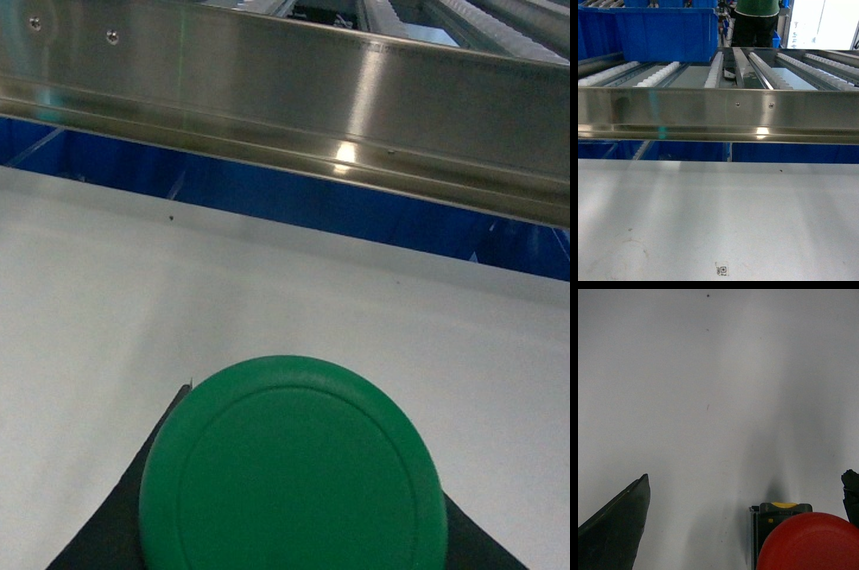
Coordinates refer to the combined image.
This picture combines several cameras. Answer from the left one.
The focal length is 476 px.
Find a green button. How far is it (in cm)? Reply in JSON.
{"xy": [294, 469], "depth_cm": 6.4}
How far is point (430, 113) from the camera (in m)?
0.31
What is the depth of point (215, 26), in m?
0.30
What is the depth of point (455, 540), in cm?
6.2
